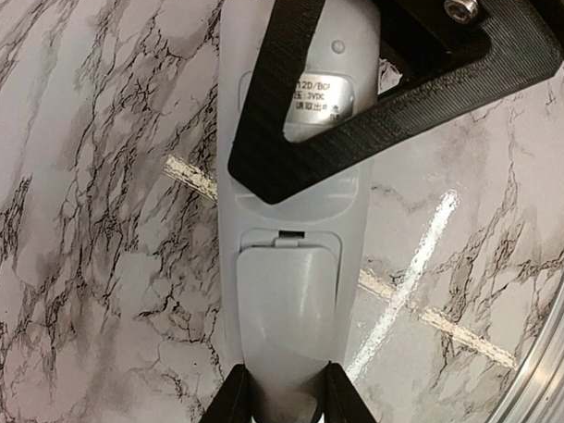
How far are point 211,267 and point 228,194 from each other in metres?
0.103

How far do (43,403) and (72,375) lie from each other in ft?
0.178

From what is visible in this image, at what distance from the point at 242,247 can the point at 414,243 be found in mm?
126

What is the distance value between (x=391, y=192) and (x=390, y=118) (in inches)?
4.70

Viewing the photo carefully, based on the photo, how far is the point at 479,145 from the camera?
17.4cm

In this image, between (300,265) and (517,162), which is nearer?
(300,265)

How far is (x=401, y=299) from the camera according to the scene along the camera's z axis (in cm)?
16.8

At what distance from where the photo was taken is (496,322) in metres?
0.165

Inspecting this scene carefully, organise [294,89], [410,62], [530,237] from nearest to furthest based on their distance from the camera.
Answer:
[294,89]
[410,62]
[530,237]

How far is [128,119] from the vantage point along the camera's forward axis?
0.180m

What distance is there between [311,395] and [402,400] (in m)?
0.122

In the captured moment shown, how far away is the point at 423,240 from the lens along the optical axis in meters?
0.171

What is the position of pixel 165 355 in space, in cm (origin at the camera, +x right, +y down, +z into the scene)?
(-7.2, 8.8, 16.9)

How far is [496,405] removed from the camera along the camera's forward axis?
160 millimetres

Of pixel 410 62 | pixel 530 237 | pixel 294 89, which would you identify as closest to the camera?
pixel 294 89

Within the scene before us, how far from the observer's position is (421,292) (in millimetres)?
168

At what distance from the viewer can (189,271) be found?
172mm

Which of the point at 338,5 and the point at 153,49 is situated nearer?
the point at 338,5

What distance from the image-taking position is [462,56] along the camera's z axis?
54 mm

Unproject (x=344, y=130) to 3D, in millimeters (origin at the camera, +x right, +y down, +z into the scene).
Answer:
(13, -17, 64)

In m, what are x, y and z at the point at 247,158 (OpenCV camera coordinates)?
(-0.008, -0.012, 0.070)

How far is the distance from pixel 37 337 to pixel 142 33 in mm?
237

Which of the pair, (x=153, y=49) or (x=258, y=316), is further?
(x=153, y=49)
